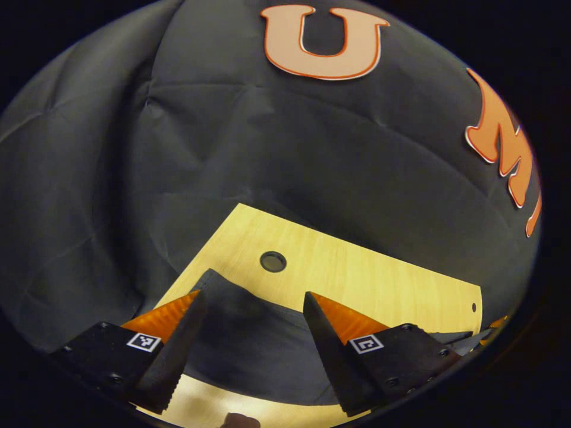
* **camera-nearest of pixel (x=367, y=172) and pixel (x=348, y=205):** Pixel (x=367, y=172).
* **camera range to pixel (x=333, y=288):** 37 centimeters.
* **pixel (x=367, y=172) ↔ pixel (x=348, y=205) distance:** 11 centimeters.
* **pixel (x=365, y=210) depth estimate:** 44 centimeters.
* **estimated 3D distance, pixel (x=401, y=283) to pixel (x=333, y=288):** 24 centimeters.
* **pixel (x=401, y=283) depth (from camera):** 42 centimeters.
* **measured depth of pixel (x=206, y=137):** 44 centimeters.
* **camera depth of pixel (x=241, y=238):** 41 centimeters.
